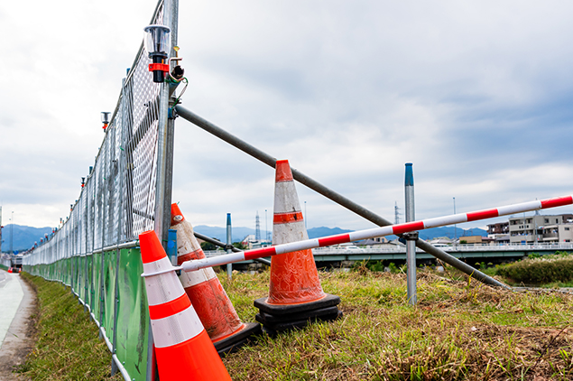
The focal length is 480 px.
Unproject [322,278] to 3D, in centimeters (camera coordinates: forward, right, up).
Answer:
(828, 63, -153)

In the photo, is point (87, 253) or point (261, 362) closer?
point (261, 362)

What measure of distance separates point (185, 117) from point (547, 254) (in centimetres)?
5563

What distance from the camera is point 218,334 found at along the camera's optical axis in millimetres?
4310

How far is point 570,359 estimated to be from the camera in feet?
7.57

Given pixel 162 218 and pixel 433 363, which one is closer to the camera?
pixel 433 363

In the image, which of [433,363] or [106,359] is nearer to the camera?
[433,363]

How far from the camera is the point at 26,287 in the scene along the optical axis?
90.0ft

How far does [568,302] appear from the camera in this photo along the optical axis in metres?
4.26

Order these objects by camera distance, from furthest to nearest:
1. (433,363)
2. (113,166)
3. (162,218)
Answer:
(113,166)
(162,218)
(433,363)

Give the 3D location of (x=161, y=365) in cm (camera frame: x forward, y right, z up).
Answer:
(305, -78, -110)

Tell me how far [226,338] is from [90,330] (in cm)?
430

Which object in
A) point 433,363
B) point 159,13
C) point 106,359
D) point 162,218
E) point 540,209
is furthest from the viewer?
point 106,359

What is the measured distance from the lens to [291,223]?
15.4ft

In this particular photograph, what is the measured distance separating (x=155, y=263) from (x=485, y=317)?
260 cm

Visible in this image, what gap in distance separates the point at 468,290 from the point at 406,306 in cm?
80

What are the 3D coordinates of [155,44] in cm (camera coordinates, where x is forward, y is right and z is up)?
(354, -95, 106)

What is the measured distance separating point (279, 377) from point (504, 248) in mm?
51582

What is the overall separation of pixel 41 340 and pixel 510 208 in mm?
8280

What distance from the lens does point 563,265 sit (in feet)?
122

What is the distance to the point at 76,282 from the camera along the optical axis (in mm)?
13076

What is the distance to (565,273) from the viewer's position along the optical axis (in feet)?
121

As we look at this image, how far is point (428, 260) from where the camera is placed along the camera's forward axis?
5369 centimetres
